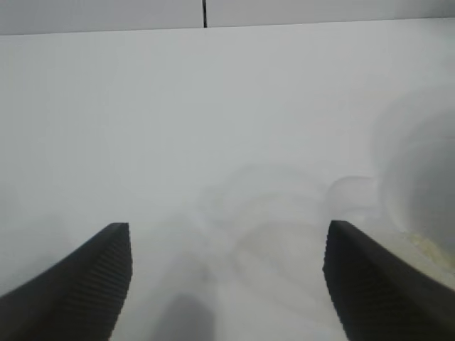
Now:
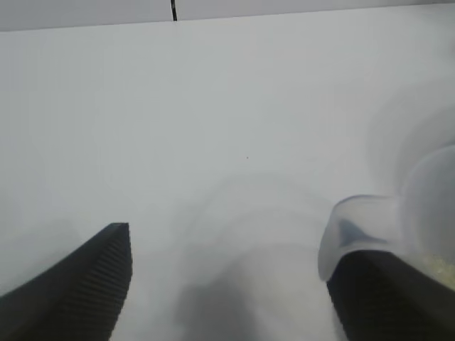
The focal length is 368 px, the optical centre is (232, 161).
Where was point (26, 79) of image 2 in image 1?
[75, 74]
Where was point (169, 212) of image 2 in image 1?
[196, 189]
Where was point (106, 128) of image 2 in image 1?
[144, 118]
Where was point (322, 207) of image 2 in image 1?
[325, 192]
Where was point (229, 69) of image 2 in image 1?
[250, 73]
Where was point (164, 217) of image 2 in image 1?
[192, 193]
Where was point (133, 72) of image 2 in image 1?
[166, 72]
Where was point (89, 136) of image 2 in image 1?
[130, 125]
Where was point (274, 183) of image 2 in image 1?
[285, 171]
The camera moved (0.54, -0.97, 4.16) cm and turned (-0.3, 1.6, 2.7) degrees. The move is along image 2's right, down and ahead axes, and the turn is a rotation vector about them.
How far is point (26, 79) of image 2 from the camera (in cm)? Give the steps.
Same point in image 1: (75, 74)
Lens distortion: small
Without the rotation = (75, 74) rotated by (0.3, -1.6, -2.7) degrees = (58, 79)
Shift in x = 58 - 26 = 32 px
Pixels from centre = 58 - 232 = -174 px
Depth = (focal length * move right - pixels from centre * move ahead) / shift = (368 * 0.54 - (-174) * 4.16) / 32 = (198.72 - (-723.84)) / 32 = 922.56 / 32 = 28.8 cm
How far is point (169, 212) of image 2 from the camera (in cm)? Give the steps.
Same point in image 1: (196, 189)
Lens distortion: small
Without the rotation = (196, 189) rotated by (0.3, -1.6, -2.7) degrees = (187, 189)
Shift in y = 189 - 212 = -23 px
Pixels from centre = 189 - 161 = 28 px
Depth = (focal length * move down - pixels from centre * move ahead) / shift = (368 * (-0.97) - 28 * 4.16) / (-23) = (-356.96 - 116.48) / (-23) = -473.44 / (-23) = 20.6 cm
